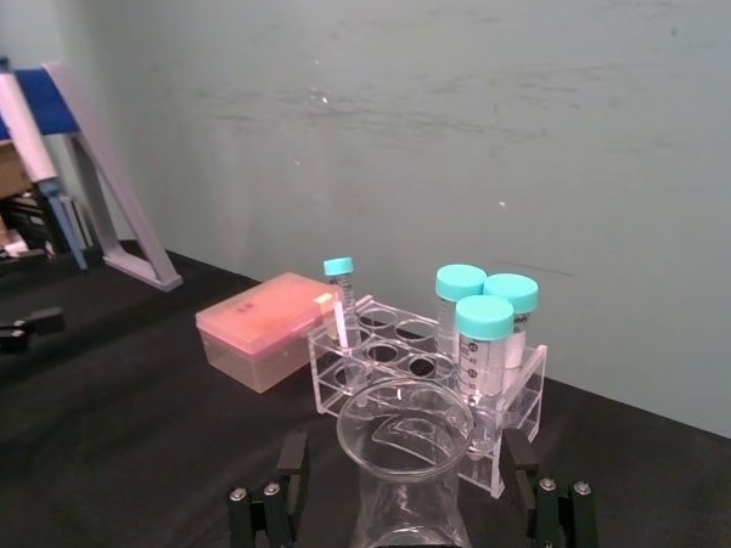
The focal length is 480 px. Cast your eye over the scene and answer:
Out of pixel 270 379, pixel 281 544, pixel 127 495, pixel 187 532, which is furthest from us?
pixel 270 379

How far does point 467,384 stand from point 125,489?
0.815ft

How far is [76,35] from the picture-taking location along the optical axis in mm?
1222

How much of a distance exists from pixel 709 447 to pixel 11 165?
5.603 feet

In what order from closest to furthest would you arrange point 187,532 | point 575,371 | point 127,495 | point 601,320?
point 187,532, point 127,495, point 601,320, point 575,371

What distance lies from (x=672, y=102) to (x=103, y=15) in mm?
1190

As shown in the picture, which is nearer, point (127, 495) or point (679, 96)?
point (127, 495)

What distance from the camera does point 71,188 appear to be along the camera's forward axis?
1.499 m

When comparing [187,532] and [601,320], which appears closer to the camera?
[187,532]

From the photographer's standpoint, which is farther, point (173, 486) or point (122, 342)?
point (122, 342)

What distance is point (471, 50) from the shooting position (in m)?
0.624

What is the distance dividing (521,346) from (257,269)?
0.896 metres

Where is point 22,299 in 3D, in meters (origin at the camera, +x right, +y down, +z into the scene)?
(-0.438, 0.033, 0.610)

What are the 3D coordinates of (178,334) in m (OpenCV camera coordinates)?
(-0.202, 0.066, 0.517)

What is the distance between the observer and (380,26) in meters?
0.690

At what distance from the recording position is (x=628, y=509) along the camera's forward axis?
0.972 ft

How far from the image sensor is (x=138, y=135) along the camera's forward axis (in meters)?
1.223

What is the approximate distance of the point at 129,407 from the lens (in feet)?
1.355

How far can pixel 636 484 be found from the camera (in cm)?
31.0

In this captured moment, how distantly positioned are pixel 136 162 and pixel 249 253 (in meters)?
0.454

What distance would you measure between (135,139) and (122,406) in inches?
40.21

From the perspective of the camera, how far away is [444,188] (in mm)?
728

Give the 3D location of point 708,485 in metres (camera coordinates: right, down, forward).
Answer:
(0.221, 0.137, 0.304)
